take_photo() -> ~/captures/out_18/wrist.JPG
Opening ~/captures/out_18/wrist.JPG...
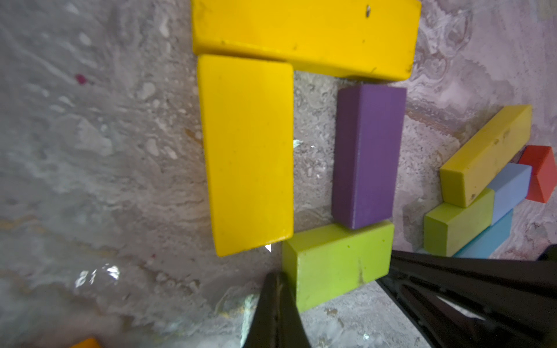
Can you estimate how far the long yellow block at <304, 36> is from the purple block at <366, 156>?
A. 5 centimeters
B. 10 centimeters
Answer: A
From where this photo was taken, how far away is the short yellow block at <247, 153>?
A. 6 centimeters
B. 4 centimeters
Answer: A
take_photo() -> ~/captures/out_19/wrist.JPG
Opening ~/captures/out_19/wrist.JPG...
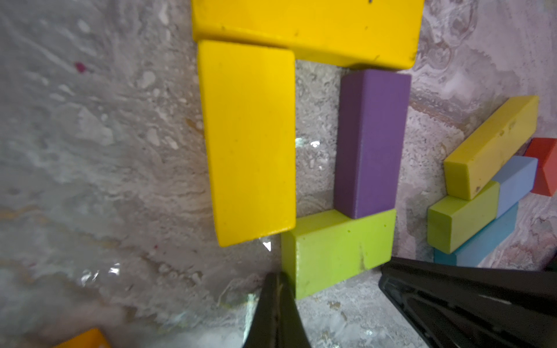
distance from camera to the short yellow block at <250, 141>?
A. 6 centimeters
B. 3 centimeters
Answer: A
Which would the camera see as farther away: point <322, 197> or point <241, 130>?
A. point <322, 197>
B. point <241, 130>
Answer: A
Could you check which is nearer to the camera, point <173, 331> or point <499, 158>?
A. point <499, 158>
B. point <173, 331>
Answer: B
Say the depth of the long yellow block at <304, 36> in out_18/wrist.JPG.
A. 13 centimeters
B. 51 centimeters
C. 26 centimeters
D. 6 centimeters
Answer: D
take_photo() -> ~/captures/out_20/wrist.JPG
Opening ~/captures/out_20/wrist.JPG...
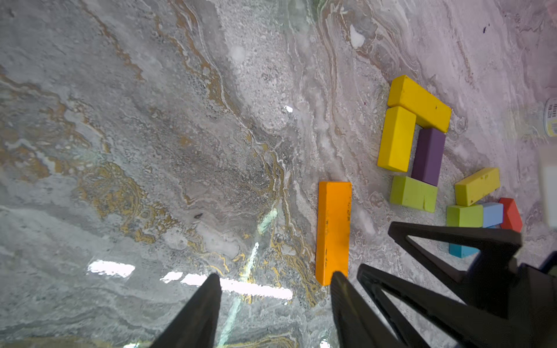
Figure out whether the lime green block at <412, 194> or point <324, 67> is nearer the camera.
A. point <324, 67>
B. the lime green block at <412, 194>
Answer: A
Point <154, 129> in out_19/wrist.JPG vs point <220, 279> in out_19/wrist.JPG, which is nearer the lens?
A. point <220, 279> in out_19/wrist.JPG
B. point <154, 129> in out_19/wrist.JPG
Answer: B
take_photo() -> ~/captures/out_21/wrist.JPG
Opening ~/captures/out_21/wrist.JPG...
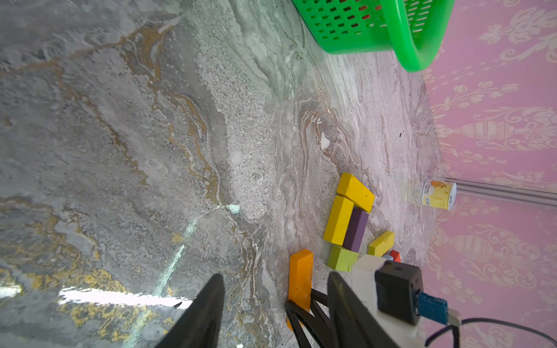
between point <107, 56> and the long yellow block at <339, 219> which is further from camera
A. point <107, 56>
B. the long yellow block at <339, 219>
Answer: B
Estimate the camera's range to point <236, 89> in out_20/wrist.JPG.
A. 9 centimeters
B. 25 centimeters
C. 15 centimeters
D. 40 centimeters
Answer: C
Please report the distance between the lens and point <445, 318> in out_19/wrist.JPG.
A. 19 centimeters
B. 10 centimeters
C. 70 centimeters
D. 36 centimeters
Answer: B
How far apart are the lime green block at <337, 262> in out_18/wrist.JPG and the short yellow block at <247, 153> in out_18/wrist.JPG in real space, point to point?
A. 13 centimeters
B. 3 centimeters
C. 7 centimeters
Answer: C
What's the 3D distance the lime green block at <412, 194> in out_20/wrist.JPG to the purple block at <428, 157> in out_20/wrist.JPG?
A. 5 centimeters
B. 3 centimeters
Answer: A
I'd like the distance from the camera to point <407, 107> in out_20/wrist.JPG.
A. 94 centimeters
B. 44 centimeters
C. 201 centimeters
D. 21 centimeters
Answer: D
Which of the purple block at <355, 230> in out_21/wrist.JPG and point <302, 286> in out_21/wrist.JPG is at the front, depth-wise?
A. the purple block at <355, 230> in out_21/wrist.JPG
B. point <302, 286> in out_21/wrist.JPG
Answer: B
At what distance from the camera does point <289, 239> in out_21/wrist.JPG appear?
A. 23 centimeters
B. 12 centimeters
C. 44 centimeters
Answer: A
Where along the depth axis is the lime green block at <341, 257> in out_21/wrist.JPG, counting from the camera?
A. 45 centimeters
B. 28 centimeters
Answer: B
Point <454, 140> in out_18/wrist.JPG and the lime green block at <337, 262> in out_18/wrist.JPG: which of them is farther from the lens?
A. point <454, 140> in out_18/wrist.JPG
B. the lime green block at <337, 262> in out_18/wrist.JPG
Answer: A
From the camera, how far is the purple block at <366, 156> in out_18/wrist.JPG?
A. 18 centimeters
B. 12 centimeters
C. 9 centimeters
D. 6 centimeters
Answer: C
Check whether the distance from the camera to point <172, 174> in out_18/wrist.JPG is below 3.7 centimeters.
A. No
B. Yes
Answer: A
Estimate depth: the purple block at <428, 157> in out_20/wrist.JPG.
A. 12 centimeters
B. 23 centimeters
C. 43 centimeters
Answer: B
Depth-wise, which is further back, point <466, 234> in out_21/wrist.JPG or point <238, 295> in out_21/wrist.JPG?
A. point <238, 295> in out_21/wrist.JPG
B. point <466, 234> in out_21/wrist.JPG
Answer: B
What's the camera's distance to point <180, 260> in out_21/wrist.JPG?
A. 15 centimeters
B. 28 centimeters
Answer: A
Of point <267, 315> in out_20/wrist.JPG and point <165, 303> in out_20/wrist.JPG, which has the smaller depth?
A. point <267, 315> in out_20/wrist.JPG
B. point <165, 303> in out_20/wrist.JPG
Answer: B
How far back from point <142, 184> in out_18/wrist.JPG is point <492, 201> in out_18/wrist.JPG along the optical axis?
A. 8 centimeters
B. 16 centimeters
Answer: A
